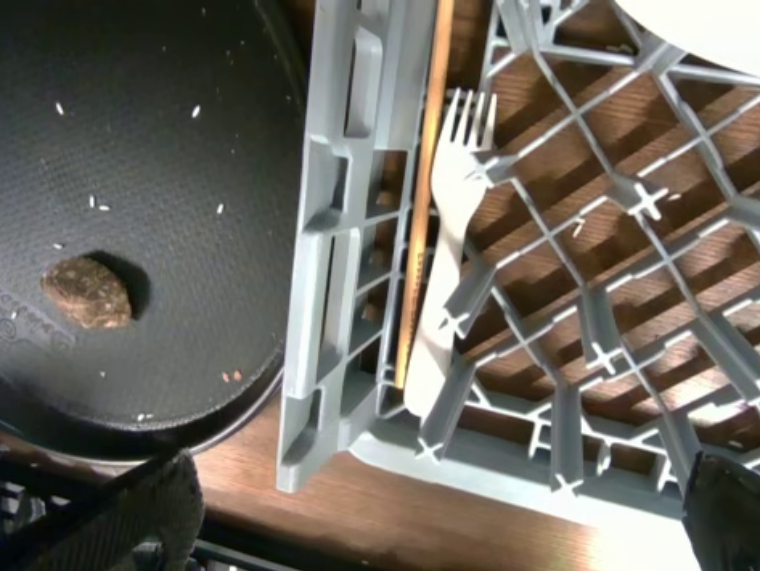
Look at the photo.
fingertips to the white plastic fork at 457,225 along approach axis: 159 millimeters
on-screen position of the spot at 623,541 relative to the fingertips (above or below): below
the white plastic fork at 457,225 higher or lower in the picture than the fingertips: higher
